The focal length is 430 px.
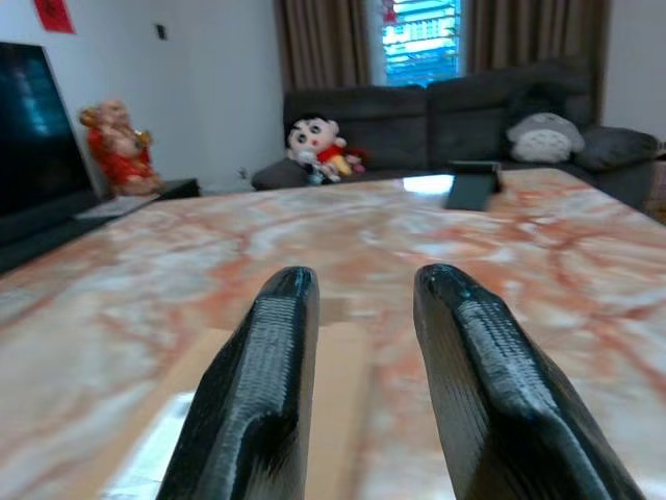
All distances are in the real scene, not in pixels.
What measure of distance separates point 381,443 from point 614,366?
175 mm

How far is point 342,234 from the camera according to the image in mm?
607

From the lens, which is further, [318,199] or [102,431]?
[318,199]

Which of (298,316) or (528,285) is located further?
(528,285)

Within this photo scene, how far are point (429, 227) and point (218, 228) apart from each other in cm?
36.1

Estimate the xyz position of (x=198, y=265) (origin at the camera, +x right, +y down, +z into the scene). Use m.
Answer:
(-0.185, 0.024, 0.563)

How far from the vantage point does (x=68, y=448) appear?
11.12 inches

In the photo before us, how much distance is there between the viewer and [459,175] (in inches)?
26.67

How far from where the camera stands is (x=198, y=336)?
1.289ft

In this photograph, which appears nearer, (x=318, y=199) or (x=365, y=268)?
(x=365, y=268)

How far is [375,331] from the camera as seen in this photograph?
36.5 cm

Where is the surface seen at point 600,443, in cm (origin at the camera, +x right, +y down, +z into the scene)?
(3.5, 2.6, 5.5)

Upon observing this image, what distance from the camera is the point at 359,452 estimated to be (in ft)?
0.818

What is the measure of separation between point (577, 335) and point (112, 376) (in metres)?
0.380

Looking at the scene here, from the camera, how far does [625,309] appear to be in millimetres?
350

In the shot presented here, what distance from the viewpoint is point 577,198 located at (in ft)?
2.088

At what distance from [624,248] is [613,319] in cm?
15.8

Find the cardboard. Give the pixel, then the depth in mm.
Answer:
[338,359], 304 mm
